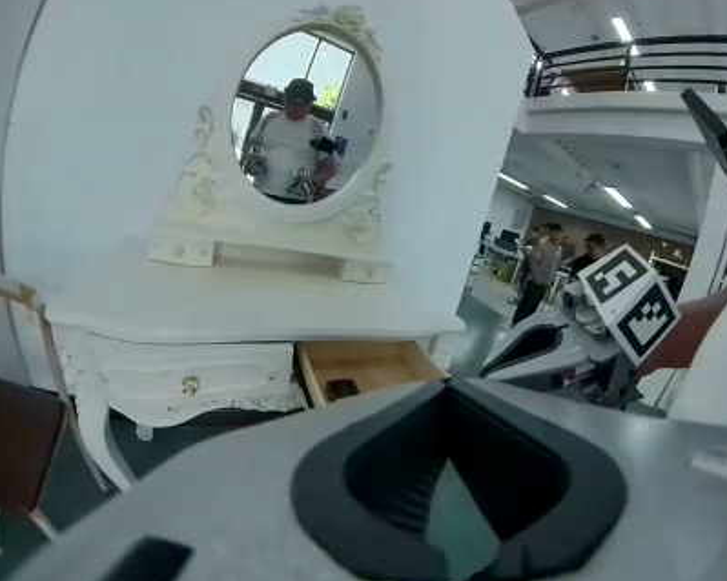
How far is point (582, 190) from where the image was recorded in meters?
3.59

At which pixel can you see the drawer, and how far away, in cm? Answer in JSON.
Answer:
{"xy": [365, 372], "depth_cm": 70.6}

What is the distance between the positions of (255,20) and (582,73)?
11.842 ft

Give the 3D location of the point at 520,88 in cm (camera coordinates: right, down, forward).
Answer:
(68.3, -94.1, 91.9)

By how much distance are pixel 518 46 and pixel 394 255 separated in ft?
3.71

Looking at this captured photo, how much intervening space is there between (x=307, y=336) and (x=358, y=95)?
2.421ft

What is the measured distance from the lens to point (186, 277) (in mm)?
637

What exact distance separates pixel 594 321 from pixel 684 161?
3.96 metres

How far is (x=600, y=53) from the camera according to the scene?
1704 millimetres

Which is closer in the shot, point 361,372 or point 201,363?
point 201,363

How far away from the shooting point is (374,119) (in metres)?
0.81

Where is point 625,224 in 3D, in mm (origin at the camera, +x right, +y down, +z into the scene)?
(4924, -1142, 3601)

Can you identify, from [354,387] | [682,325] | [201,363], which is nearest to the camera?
[682,325]

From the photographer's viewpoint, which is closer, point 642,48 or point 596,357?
point 596,357

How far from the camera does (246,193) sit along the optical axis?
30.34 inches

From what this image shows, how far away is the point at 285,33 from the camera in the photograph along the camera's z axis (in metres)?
0.59

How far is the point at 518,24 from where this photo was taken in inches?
29.69

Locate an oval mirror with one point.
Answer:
(307,119)

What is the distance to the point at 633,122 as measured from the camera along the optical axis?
4.870 feet
